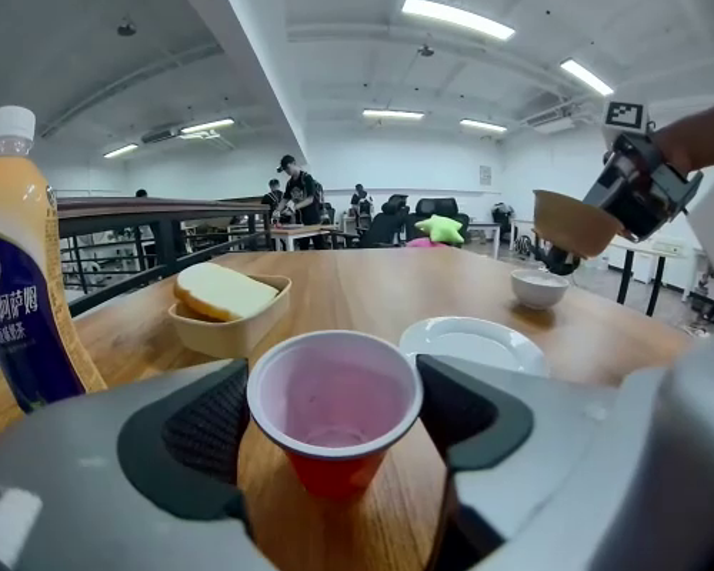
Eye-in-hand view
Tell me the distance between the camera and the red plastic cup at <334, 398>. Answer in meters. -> 0.10 meters
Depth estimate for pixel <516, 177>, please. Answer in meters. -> 4.95 meters
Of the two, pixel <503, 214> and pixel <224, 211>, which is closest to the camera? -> Pixel <224, 211>
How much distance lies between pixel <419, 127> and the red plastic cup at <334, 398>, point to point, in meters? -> 6.65 meters
